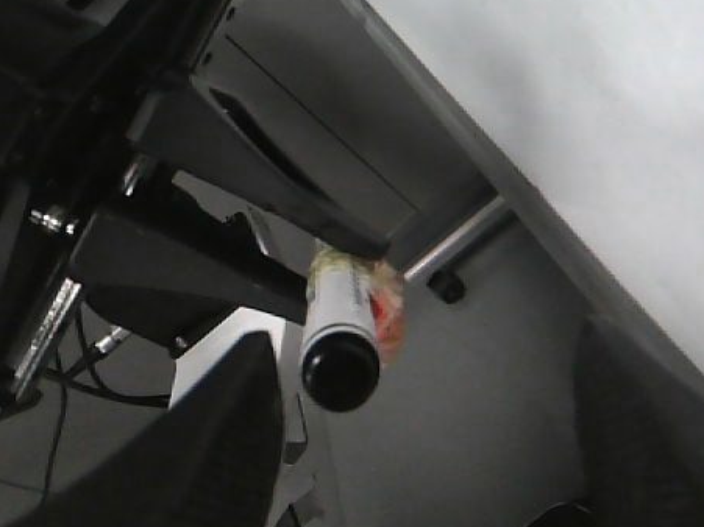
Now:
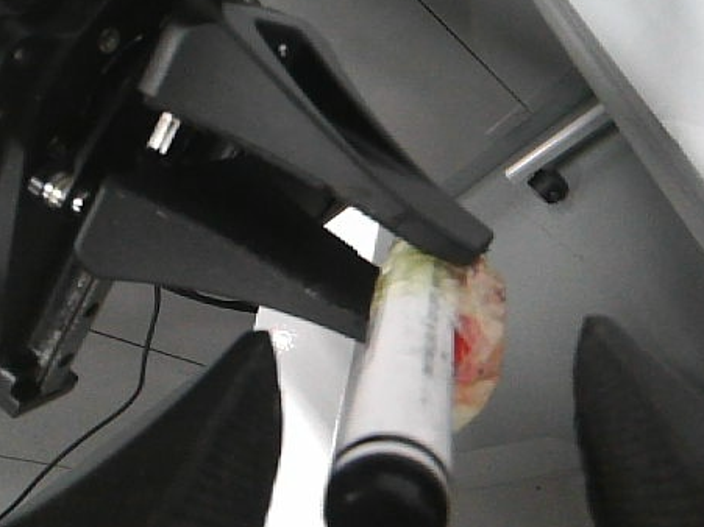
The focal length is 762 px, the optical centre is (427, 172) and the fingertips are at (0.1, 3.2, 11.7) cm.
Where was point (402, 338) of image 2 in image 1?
[337, 289]
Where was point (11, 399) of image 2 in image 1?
out of view
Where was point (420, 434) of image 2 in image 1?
[360, 324]
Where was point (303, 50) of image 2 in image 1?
[242, 113]
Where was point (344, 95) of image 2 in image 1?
[275, 148]
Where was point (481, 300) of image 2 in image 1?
[386, 280]
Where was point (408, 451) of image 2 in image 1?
[354, 330]
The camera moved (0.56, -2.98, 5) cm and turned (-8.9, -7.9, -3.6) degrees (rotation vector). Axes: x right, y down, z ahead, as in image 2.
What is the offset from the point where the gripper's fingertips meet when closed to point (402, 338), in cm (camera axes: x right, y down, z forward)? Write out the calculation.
In image 1: (337, 289)
Lens distortion: small
With the camera's turn undone = (337, 289) rotated by (8.9, 7.9, 3.6) degrees = (440, 167)
Disparity in y = 167 − 338 = -171 px
Pixels from centre = 167 − 172 = -5 px
Depth = (focal length × move down − pixels from centre × move ahead) ÷ disparity = (762 × (-2.98) − (-5) × 5) ÷ (-171) = (-2270.76 − (-25)) ÷ (-171) = -2245.76 ÷ (-171) = 13.1 cm
Right of the camera = (x − centre x) × depth ÷ focal length = (402 − 427) × 13.1 ÷ 762 = -0.4 cm
Down from the camera = (y − centre y) × depth ÷ focal length = (338 − 172) × 13.1 ÷ 762 = 2.9 cm
Offset = (right, down, depth) − fingertips = (-0.4, 2.9, 13.1) − (0.1, 3.2, 11.7) = (-0.5, -0.3, 1.4) cm
Between the fingers? maybe
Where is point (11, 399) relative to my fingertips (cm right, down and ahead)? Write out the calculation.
In image 1: out of view, so can't triangulate
Depth by eye ≈ 18.1 cm
Right of the camera = (x − centre x) × depth ÷ focal length = (11 − 427) × 18.1 ÷ 762 = -9.9 cm
Down from the camera = (y − centre y) × depth ÷ focal length = (399 − 172) × 18.1 ÷ 762 = 5.4 cm
Offset = (right, down, depth) − fingertips = (-9.9, 5.4, 18.1) − (0.1, 3.2, 11.7) = (-10.0, 2.2, 6.4) cm
Between the fingers? no
